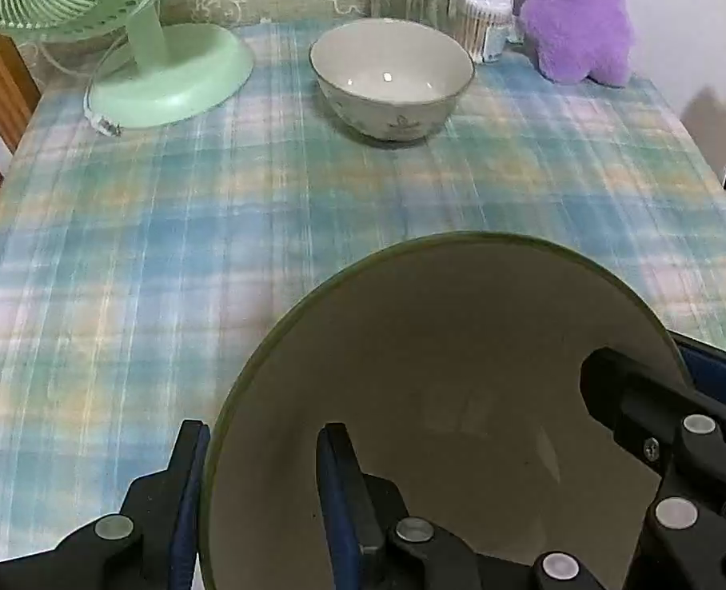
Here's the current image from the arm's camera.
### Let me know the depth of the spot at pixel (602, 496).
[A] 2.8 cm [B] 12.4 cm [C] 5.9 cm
[B] 12.4 cm

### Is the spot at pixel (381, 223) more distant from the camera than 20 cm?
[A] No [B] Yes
[B] Yes

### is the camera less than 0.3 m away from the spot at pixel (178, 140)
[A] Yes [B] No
[B] No

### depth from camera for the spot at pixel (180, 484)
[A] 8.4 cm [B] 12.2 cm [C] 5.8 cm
[A] 8.4 cm

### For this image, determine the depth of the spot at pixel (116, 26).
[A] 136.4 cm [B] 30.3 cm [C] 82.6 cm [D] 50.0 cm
[B] 30.3 cm

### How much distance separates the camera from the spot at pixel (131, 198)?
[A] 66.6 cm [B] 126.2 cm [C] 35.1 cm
[C] 35.1 cm

